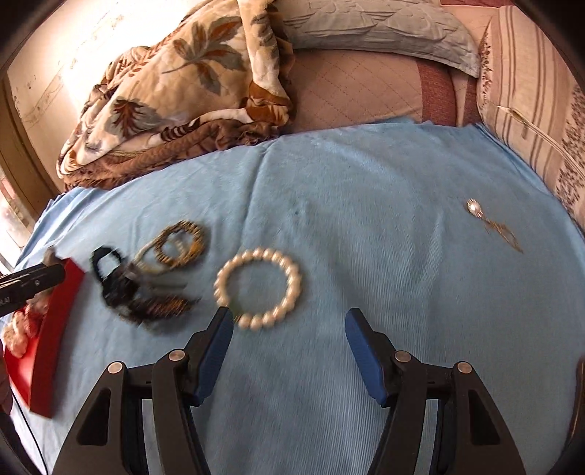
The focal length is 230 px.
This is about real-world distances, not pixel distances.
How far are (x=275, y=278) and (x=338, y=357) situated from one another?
0.250ft

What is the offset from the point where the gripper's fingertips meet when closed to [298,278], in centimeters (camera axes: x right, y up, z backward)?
(0.6, 1.7, -3.7)

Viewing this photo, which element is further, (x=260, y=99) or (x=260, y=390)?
(x=260, y=99)

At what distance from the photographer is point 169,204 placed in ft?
0.899

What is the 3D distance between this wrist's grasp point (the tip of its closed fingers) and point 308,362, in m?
0.035

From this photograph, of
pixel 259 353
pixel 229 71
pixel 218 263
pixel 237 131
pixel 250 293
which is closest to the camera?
pixel 259 353

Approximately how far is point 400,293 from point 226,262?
0.473 ft

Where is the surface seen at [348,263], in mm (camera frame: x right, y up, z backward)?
(46, -9, -168)

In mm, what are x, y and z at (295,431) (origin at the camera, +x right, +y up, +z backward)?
(4, -107, -102)

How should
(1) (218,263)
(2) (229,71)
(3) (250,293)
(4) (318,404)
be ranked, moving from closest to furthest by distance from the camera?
(4) (318,404), (3) (250,293), (1) (218,263), (2) (229,71)

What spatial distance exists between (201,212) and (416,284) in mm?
231

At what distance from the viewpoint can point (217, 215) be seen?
235mm

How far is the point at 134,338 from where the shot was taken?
6.23 inches

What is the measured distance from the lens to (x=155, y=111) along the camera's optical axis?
11.04 inches

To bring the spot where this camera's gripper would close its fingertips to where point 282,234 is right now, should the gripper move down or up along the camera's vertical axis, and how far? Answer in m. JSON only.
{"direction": "up", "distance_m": 0.052}

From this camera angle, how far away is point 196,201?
0.854 feet

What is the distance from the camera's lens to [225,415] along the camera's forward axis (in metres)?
0.113

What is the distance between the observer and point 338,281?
160 mm

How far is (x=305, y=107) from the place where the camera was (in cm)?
33.6

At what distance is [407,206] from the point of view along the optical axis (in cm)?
19.1

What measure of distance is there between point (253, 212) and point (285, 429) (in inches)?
7.65

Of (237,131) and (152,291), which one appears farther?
(237,131)

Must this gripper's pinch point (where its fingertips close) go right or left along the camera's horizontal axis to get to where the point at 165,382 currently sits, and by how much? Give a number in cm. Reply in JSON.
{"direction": "left", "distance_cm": 4.2}

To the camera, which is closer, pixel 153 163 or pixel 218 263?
pixel 218 263

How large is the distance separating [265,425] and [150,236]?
0.241 m

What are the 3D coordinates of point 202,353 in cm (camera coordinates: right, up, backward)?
(-3.3, -4.0, -7.6)

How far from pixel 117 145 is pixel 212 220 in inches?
13.58
